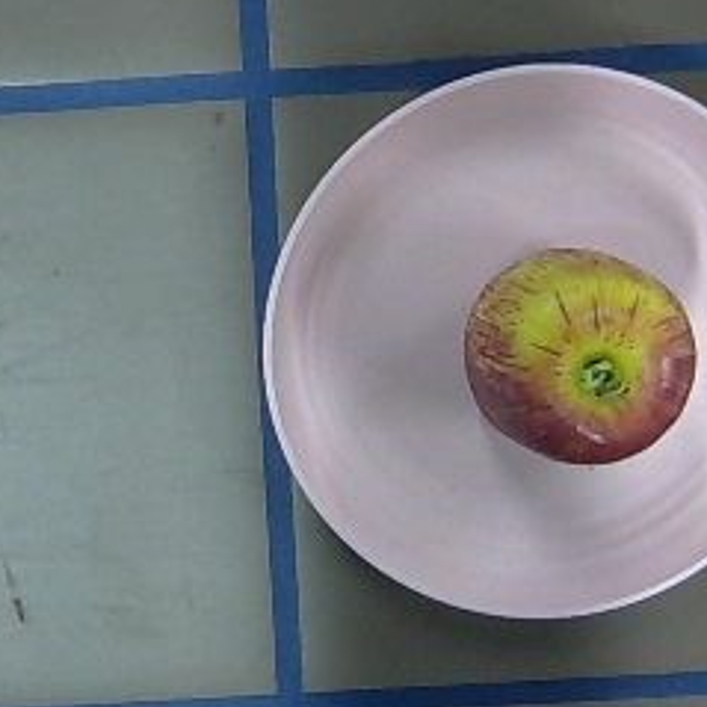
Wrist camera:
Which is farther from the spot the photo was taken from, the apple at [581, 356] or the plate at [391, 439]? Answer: the plate
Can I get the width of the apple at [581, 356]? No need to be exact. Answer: 72 millimeters
